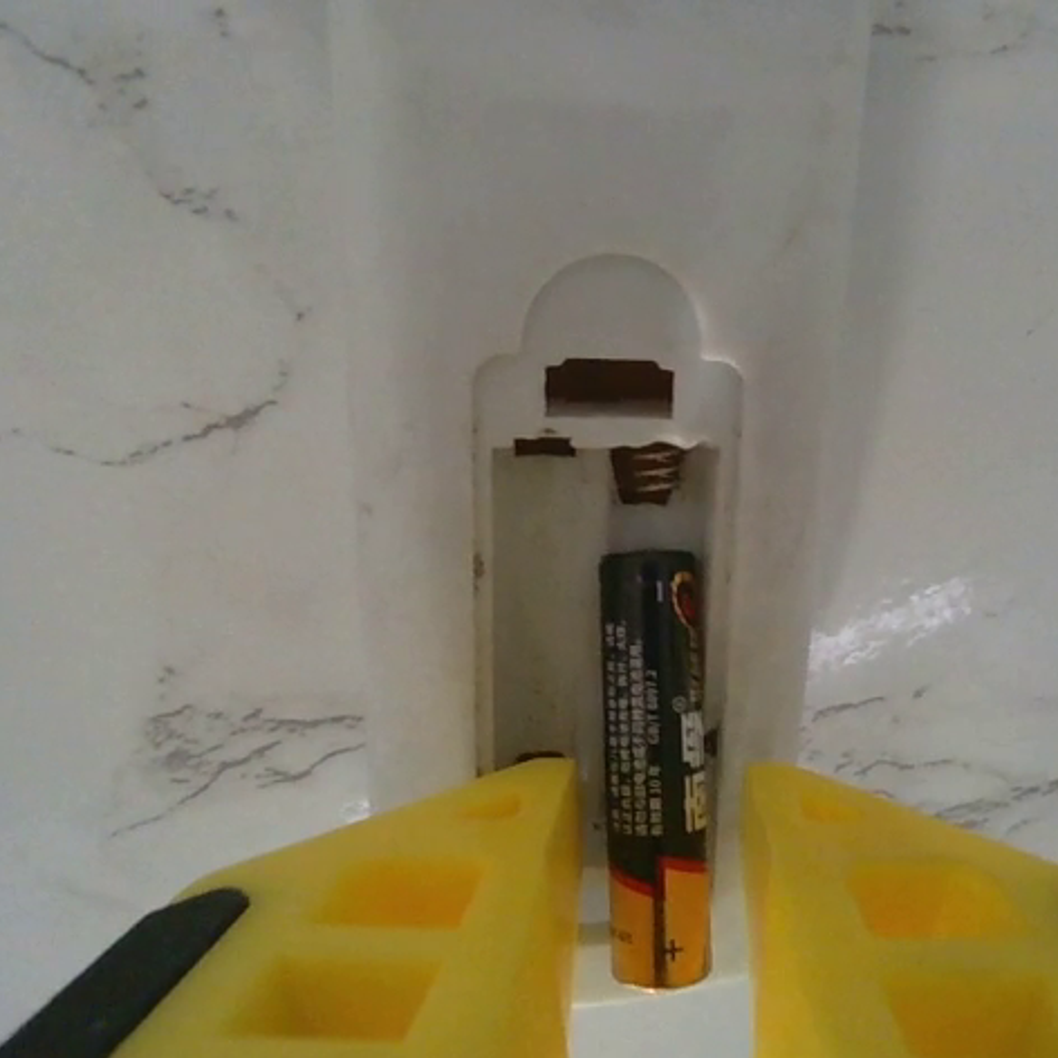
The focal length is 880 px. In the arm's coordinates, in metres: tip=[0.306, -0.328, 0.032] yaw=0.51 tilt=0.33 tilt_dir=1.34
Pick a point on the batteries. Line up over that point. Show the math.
Batteries: at (655, 718)
Spot straight below the gripper: (664, 807)
Error right in the image ≈ -0.002 m
Error up in the image ≈ 0.013 m
Image right, in the arm's axes = (cos(yaw), sin(yaw)) = (cos(0.51), sin(0.51)) = (0.873, 0.488)
Image up, in the arm's axes = (-sin(yaw), cos(yaw)) = (-0.488, 0.873)
Move = error right · image right + error up · image up = -0.002 · (0.873, 0.488) + 0.013 · (-0.488, 0.873) = (-0.008, 0.010) m
New position = tip + move = (0.306, -0.328) + (-0.008, 0.010) = (0.298, -0.318) m
Distance to move = √((-0.008)² + 0.010²) = 0.013 m
Already lined up (within 0.02 m)? 0.013 < 0.02, so yes
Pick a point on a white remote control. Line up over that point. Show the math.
White remote control: at (617, 249)
Spot straight below the gripper: (664, 807)
Error right in the image ≈ -0.004 m
Error up in the image ≈ 0.058 m
Image right, in the arm's axes = (cos(yaw), sin(yaw)) = (cos(0.51), sin(0.51)) = (0.873, 0.488)
Image up, in the arm's axes = (-sin(yaw), cos(yaw)) = (-0.488, 0.873)
Move = error right · image right + error up · image up = -0.004 · (0.873, 0.488) + 0.058 · (-0.488, 0.873) = (-0.032, 0.049) m
New position = tip + move = (0.306, -0.328) + (-0.032, 0.049) = (0.274, -0.279) m
Distance to move = √((-0.032)² + 0.049²) = 0.059 m
Already lined up (within 0.02 m)? 0.059 ≥ 0.02, so no
